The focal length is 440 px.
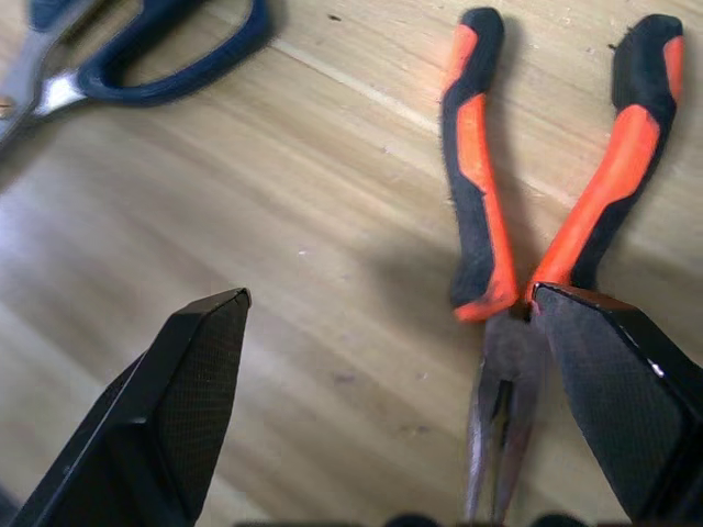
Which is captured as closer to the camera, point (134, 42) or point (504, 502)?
point (504, 502)

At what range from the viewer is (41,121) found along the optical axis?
0.541 ft

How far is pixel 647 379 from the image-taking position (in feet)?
0.215

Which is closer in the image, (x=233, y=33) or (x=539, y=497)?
(x=539, y=497)

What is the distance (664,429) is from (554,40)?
129 mm

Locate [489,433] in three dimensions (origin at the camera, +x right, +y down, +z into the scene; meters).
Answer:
(0.043, 0.051, 0.130)

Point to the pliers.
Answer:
(480, 209)

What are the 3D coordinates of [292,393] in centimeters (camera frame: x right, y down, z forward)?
(-1.8, 4.3, 14.4)

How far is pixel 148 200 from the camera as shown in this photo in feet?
0.519

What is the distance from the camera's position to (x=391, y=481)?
137mm

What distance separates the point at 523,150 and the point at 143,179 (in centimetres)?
13.5

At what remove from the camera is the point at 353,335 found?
144 mm

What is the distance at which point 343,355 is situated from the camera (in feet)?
0.471

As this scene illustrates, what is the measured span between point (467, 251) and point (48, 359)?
6.08 inches

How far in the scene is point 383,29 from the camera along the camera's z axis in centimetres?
15.2

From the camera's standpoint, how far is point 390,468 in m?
0.138

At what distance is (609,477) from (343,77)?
0.451 feet
